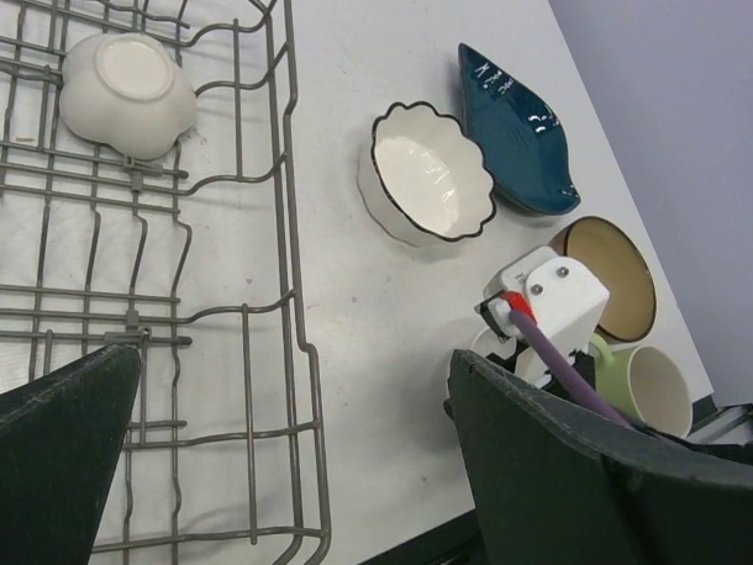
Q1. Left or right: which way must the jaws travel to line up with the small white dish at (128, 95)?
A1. Easy: left.

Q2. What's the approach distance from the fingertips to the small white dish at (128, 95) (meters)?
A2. Something like 0.250 meters.

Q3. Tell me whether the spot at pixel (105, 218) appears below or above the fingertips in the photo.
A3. In the photo, the spot at pixel (105, 218) is above the fingertips.

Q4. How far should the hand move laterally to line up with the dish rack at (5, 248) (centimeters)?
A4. Maybe 19.1 centimeters left.

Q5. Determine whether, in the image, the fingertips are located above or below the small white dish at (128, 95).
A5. In the image, the fingertips are below the small white dish at (128, 95).

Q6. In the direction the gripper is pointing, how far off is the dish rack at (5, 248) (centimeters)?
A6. 15.6 centimeters forward.

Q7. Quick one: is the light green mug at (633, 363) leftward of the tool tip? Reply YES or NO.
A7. NO

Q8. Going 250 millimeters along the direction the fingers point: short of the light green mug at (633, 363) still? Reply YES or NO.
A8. NO

